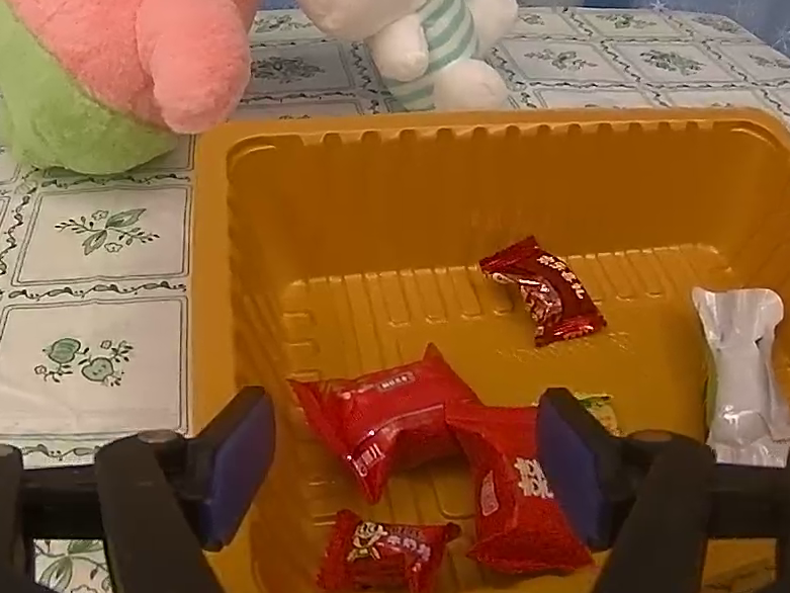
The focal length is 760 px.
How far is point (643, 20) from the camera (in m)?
0.636
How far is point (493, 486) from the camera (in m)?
0.223
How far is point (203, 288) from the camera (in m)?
0.227
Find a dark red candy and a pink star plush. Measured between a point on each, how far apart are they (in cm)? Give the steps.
Dark red candy: pixel (543, 290), depth ≈ 30.8 cm
Pink star plush: pixel (126, 25), depth ≈ 32.2 cm
Offset across the image ≈ 21.9 cm
Depth offset = 32.2 − 30.8 = 1.4 cm
Total distance = √(offset across the image² + depth offset²) = √(21.9² + 1.4²) = 21.9 cm
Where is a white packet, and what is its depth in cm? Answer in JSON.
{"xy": [738, 359], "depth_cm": 27.3}
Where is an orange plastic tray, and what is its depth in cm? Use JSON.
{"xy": [480, 132], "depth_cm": 31.2}
